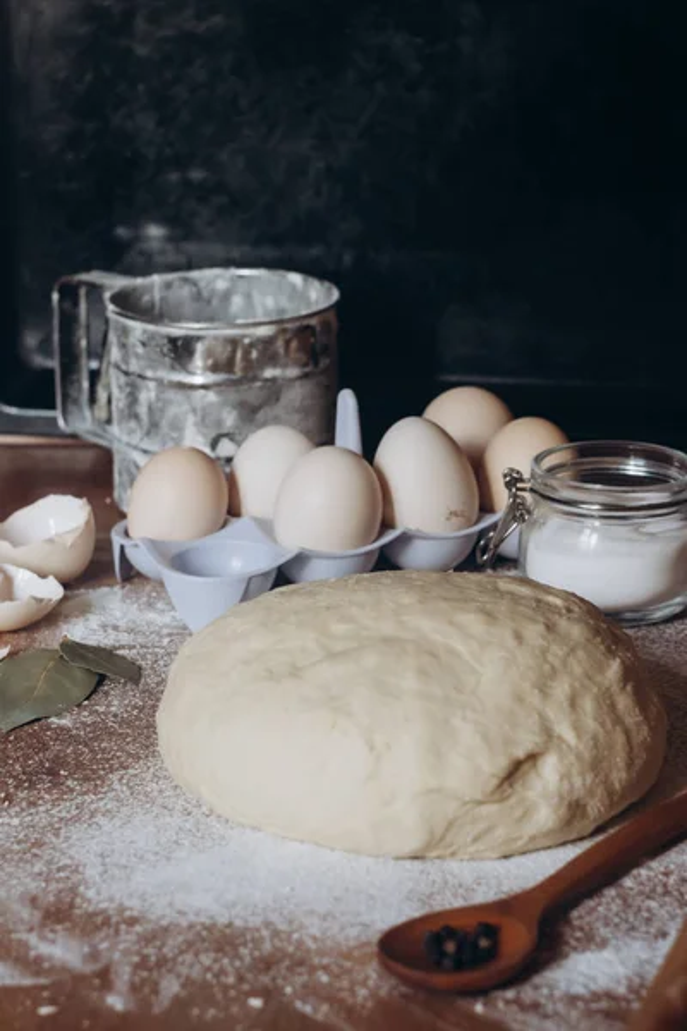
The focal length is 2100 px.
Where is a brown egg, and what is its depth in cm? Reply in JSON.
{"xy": [177, 497], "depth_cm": 100.5}
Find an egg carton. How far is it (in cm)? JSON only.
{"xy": [263, 555], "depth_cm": 100.3}
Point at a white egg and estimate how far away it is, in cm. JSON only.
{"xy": [425, 478], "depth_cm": 101.0}
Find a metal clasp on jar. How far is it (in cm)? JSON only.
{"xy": [507, 518], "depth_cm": 101.6}
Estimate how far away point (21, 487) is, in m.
1.162
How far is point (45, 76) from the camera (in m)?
1.200
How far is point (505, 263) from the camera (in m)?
1.200
